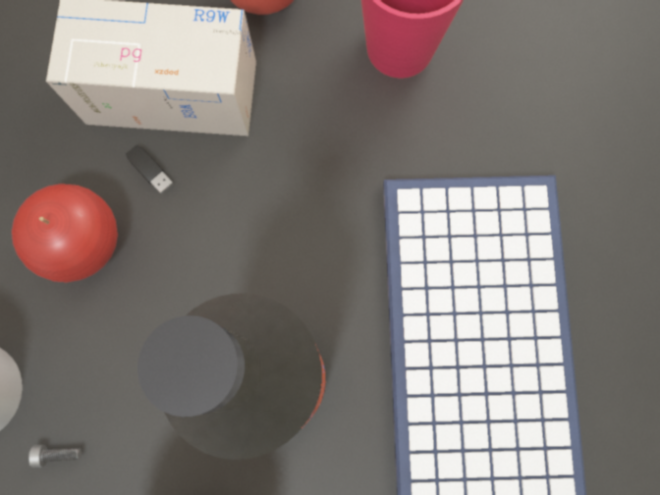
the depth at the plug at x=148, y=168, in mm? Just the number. 528
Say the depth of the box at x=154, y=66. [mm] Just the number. 469
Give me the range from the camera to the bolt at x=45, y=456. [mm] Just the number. 482
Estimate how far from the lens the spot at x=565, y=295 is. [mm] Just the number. 500
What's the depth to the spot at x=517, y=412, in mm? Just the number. 481
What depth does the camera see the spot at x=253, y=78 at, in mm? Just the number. 547
